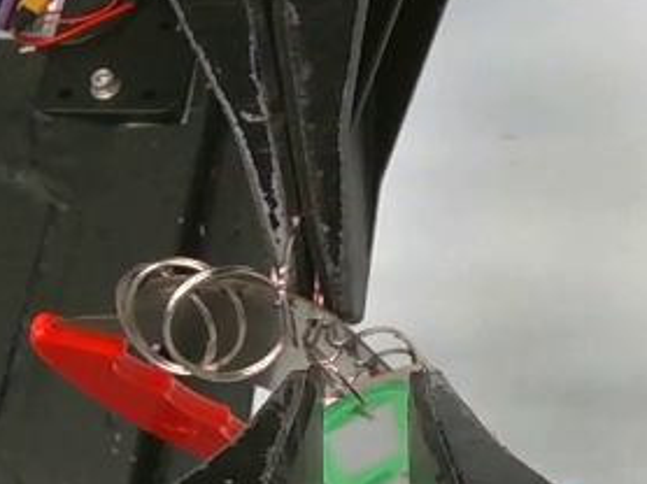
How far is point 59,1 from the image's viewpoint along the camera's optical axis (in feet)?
1.533

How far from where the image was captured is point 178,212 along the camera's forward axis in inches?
15.71

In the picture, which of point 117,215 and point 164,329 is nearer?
point 164,329

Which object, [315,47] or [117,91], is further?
[117,91]

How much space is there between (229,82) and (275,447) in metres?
0.067

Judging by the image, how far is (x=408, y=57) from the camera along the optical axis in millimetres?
187

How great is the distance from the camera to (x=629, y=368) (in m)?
0.342

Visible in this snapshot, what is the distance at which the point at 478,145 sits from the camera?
1.309 ft

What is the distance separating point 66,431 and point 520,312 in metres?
0.184

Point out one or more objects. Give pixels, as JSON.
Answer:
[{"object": "small green-headed silver key", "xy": [368, 450]}]

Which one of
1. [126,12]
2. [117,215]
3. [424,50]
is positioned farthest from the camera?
[126,12]

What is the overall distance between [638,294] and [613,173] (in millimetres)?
57

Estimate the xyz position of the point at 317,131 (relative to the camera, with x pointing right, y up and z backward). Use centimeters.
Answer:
(-0.1, 1.8, -15.2)

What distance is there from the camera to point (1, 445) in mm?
357

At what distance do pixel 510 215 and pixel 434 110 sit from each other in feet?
0.208

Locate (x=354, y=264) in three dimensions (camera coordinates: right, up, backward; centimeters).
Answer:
(0.6, -0.4, -16.8)

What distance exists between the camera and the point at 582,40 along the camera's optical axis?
0.418m

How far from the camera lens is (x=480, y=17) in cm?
43.2
